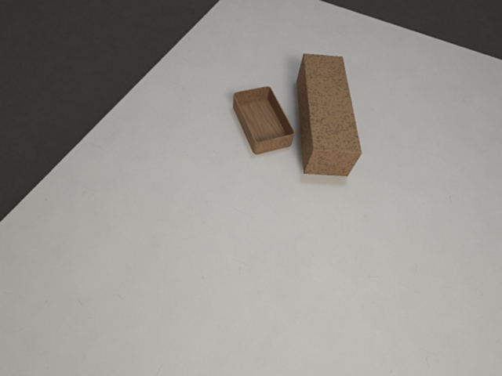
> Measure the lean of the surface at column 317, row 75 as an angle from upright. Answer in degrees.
90 degrees
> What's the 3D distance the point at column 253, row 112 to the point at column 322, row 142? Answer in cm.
14.3cm
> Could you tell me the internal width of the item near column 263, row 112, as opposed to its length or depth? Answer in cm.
5.9cm
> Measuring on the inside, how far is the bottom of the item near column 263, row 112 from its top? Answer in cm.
2.6cm
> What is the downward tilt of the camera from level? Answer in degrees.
59 degrees
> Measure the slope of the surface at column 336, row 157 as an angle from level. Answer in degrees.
90 degrees
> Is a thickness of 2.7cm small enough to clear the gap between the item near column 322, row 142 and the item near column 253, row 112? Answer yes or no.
no
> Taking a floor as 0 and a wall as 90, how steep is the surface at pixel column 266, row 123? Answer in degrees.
0 degrees
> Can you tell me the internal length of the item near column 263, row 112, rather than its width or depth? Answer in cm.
10.1cm
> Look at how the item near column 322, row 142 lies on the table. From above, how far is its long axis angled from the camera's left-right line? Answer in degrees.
89 degrees
